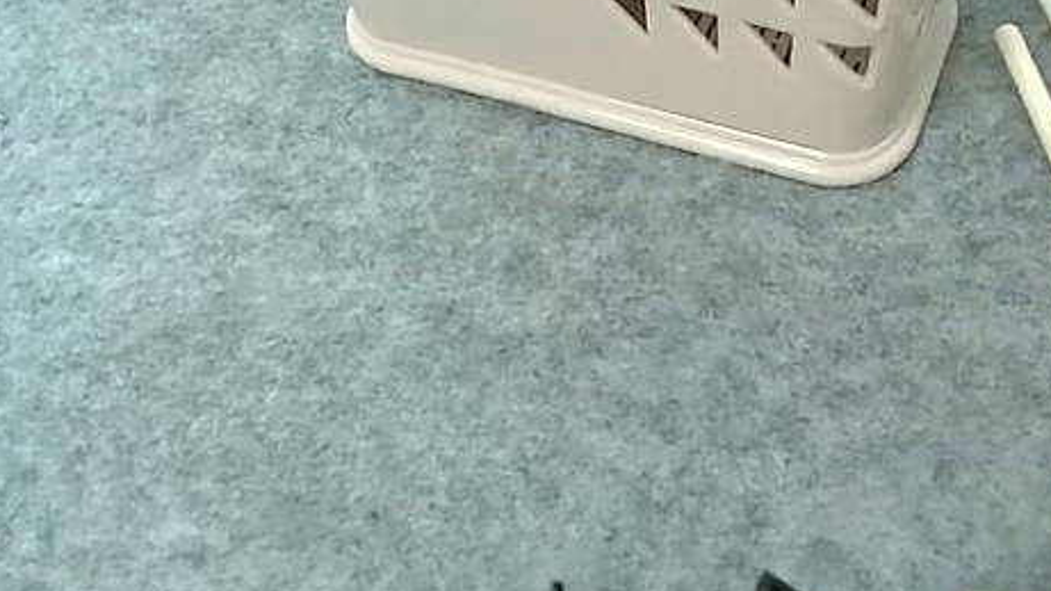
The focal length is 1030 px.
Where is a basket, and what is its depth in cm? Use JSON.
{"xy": [764, 28], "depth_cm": 21.2}
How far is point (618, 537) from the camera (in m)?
0.202
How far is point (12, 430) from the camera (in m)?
0.217
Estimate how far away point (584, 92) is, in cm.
24.3
